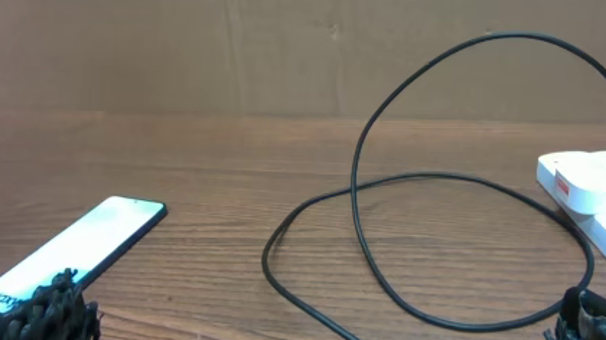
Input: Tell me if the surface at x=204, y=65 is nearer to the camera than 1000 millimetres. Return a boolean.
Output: true
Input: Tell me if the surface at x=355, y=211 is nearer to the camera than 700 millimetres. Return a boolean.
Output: true
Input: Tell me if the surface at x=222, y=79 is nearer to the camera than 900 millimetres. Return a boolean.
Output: true
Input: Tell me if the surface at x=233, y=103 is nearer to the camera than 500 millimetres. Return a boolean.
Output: false
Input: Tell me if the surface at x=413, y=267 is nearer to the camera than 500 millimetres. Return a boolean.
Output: true
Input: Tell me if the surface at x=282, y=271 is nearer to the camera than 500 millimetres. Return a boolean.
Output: true
